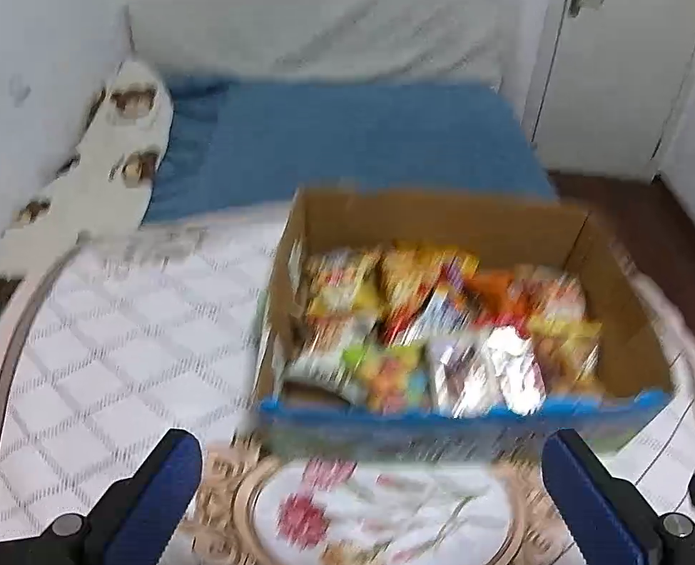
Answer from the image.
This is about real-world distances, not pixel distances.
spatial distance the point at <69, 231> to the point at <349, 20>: 1.22 metres.
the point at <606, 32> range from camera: 1.44 metres.
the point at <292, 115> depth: 1.42 metres.
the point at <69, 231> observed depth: 0.97 metres.
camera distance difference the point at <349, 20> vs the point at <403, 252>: 0.97 metres.
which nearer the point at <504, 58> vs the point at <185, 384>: The point at <185, 384>.
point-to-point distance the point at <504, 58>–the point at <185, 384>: 1.80 metres.
